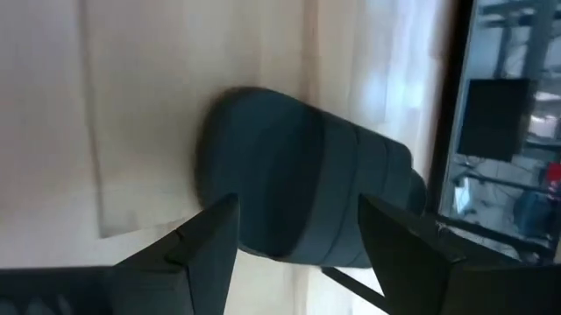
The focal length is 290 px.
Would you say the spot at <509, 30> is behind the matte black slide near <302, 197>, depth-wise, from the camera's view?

yes

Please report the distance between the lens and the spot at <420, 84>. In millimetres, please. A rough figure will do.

300 mm

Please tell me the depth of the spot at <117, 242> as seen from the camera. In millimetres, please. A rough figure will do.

136 mm

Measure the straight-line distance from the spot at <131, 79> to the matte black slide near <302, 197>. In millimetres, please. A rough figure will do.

100 mm

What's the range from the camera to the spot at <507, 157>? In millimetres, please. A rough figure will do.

2135 mm

